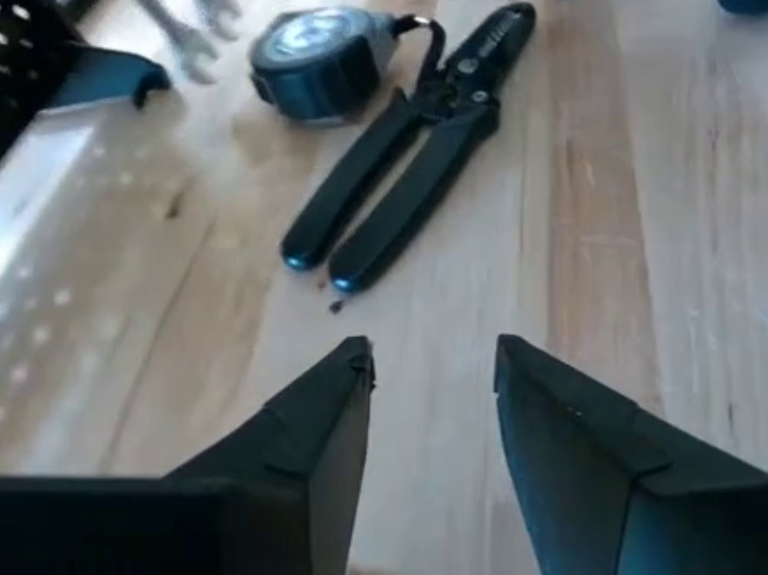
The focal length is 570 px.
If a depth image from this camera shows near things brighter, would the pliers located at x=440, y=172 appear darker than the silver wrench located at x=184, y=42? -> no
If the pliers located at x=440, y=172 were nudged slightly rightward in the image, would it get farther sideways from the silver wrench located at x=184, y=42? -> yes
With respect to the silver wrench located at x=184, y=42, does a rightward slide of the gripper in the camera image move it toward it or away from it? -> away from it
